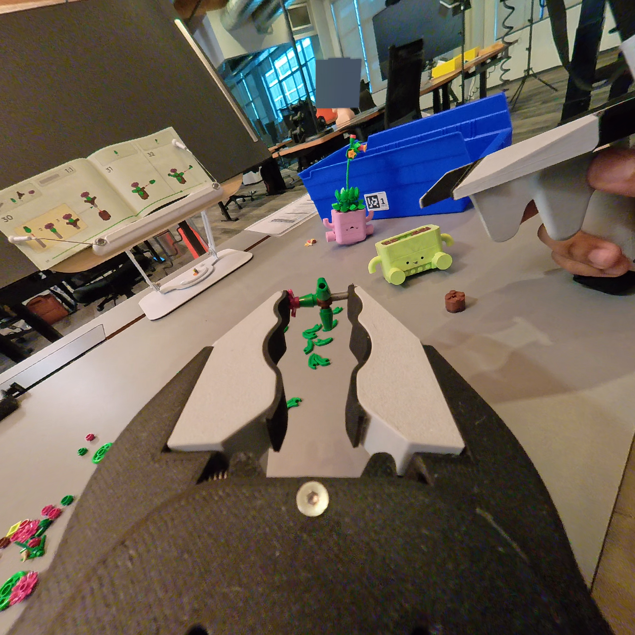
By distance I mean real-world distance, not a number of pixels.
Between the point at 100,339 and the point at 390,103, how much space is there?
2.19 metres

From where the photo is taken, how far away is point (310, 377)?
0.777 feet

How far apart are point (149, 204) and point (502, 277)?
47.0 cm

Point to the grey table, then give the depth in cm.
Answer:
(481, 360), 19.2 cm

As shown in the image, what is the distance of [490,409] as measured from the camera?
72 mm

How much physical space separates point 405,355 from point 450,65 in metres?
4.50

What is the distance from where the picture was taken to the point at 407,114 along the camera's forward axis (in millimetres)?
2017

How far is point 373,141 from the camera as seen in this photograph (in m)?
0.57

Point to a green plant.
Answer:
[347,200]

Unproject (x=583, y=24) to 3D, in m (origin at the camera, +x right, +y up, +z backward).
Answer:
(1.001, 1.102, -1.003)

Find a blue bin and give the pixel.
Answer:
(412, 165)

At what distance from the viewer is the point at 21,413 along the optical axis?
0.36 meters

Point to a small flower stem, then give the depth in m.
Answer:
[321,302], 0.139 m

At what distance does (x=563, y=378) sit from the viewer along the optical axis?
165mm

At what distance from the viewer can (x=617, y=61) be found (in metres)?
1.18

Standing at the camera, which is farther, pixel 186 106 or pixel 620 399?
pixel 186 106

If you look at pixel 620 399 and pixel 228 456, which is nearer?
pixel 228 456

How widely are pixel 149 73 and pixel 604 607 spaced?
2.280 ft

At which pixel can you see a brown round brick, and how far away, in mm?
(455,301), 228 mm

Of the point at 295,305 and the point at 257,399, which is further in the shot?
the point at 295,305

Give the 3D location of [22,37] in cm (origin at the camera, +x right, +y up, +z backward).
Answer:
(-38.8, 36.8, -35.0)

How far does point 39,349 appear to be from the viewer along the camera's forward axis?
2.68 m

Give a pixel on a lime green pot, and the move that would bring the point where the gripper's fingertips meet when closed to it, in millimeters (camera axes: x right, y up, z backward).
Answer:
[410, 252], offset (98, 53, -127)
